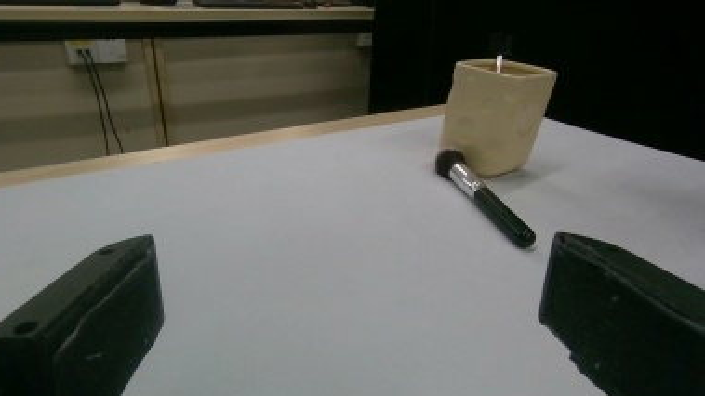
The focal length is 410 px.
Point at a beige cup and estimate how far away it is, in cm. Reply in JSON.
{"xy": [495, 108], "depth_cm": 40.1}
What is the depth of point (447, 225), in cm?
35.3
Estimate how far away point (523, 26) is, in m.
0.976
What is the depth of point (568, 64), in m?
0.908
